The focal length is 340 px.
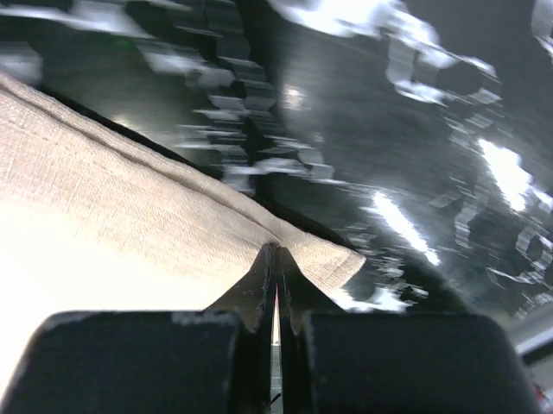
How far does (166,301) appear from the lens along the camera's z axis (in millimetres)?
167

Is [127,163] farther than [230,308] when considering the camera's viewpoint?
Yes

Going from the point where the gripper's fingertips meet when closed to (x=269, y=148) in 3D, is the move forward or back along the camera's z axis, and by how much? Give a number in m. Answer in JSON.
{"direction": "back", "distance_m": 0.022}

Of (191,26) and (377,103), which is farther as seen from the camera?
(377,103)

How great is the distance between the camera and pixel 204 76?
4.28 inches

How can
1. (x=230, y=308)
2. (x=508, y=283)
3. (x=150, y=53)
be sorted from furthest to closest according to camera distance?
1. (x=508, y=283)
2. (x=150, y=53)
3. (x=230, y=308)

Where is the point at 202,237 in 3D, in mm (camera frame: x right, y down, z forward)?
(-34, 12, 147)

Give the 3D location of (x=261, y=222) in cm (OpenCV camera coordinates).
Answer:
(-0.8, 0.5, 14.8)

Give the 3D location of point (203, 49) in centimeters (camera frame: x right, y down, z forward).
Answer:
(-2.4, -5.0, 10.4)

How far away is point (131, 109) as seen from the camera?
0.364 feet

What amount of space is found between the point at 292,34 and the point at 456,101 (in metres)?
0.068

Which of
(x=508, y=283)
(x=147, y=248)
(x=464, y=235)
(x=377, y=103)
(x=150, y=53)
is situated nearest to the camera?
(x=150, y=53)

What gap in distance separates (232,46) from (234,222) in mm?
70

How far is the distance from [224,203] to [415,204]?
3.39 inches

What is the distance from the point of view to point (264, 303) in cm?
8.5

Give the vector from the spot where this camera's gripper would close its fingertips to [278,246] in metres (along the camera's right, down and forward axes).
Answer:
(0.001, -0.004, 0.001)

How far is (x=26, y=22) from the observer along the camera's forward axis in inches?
3.69

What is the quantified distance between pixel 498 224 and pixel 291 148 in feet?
0.390

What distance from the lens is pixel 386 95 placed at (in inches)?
4.80

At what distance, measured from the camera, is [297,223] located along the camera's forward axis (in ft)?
0.492

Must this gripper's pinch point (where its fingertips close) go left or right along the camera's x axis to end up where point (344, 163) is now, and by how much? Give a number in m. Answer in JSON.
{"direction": "right", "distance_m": 0.028}

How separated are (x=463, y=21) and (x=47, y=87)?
13.6 centimetres

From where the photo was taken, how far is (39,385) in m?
0.029

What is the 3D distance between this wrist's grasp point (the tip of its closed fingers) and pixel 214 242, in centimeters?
2.8

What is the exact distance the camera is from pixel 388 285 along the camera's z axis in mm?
185

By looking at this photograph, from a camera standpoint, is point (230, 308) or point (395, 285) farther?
point (395, 285)

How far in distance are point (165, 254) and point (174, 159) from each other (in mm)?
48
